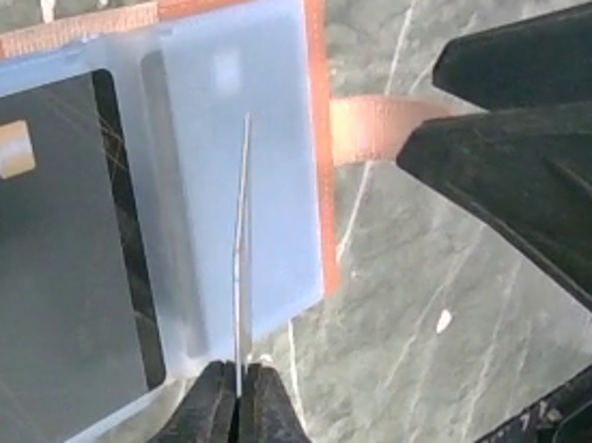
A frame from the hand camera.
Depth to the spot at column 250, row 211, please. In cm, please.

~23.6 cm

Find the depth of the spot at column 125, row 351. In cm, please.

~21.2 cm

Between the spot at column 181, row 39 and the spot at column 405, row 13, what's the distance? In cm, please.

~10.5 cm

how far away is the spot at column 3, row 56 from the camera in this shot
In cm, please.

~18.1 cm

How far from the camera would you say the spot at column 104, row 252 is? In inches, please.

~7.9 in

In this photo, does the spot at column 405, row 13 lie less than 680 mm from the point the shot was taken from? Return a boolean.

true

